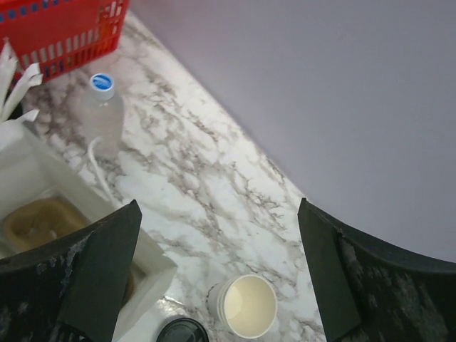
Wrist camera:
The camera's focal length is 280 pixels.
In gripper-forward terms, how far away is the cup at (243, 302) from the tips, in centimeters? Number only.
6.5
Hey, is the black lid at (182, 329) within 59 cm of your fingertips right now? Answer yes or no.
yes
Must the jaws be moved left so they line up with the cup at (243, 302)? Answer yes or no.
no
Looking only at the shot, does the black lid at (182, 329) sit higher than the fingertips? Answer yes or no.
no
